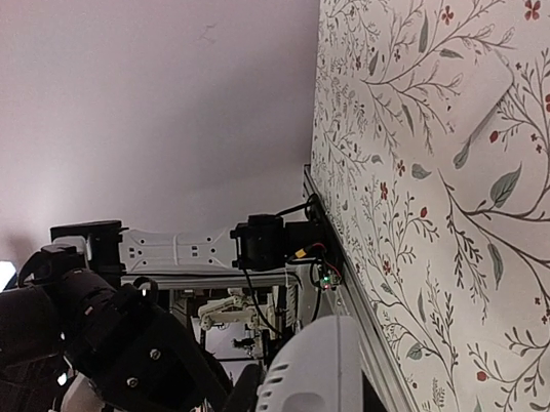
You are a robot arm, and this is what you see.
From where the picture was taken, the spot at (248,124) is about 70.5 cm away.
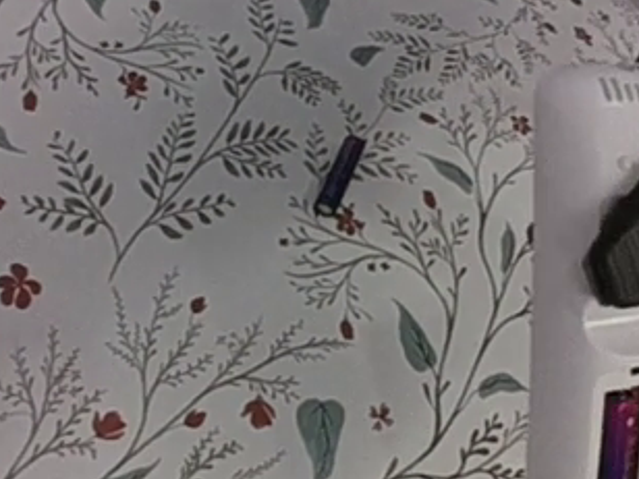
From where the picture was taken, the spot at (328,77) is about 34.8 cm away.
